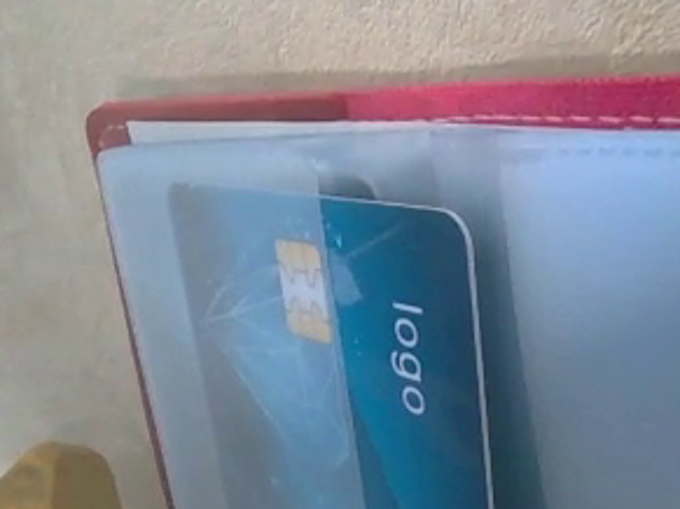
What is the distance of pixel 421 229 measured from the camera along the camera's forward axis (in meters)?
0.084

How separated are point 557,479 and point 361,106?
46 millimetres

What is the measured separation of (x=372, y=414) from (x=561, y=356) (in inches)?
0.96

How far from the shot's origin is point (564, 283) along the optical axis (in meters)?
0.076

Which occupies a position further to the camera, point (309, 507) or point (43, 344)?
point (43, 344)

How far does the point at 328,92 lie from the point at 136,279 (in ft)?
0.137

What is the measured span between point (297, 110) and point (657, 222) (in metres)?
0.055

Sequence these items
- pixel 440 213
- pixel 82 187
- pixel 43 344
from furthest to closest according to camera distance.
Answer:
1. pixel 43 344
2. pixel 82 187
3. pixel 440 213

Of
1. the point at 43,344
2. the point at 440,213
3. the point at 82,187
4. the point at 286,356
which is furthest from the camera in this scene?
the point at 43,344

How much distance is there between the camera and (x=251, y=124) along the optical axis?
0.119m

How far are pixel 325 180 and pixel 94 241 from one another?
0.088 meters

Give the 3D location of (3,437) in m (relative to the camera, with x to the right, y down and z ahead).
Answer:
(-0.088, 0.049, 0.259)

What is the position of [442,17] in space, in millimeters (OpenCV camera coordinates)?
(10, -23, 90)

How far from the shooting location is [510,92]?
85 mm

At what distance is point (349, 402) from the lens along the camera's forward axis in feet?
0.323

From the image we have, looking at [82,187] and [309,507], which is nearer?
[309,507]

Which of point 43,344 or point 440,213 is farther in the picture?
point 43,344

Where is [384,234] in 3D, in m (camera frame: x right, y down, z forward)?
(0.004, -0.002, 0.088)

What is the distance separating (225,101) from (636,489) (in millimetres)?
75

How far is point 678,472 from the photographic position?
7.1 centimetres

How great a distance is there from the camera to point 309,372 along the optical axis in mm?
103

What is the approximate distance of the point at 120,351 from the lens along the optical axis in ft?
0.583

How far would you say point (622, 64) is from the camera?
7.5 centimetres
